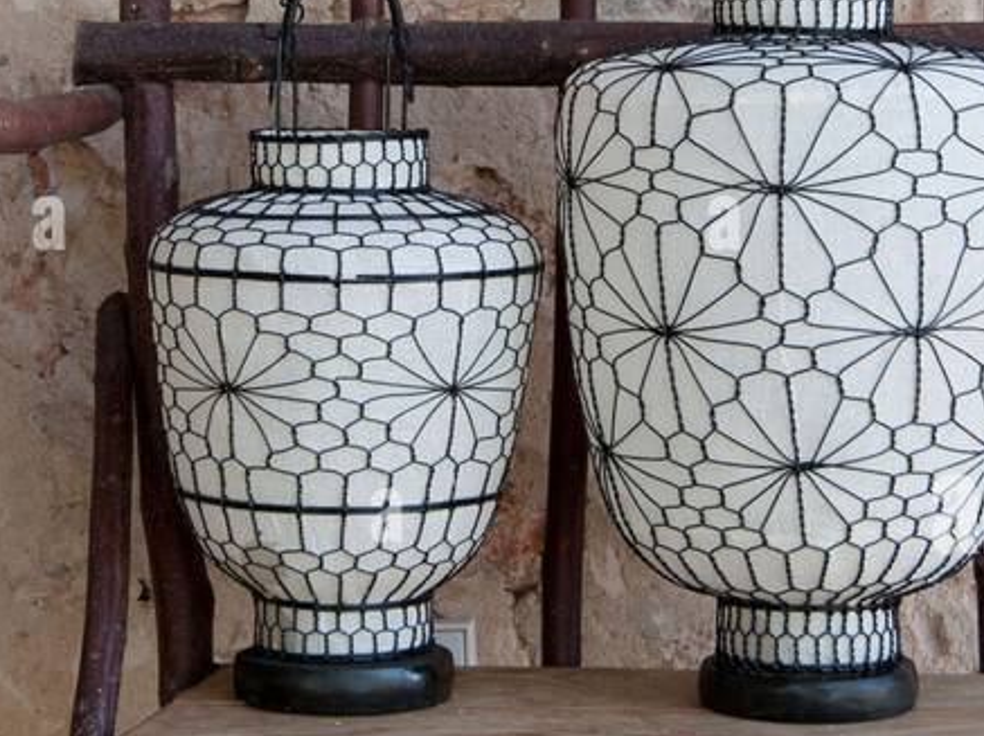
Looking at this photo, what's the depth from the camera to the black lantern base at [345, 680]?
1.70 m.
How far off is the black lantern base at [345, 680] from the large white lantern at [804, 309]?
0.26 m.
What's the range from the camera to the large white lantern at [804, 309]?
1.62 m.
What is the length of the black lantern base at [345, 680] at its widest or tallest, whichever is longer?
0.09 m.
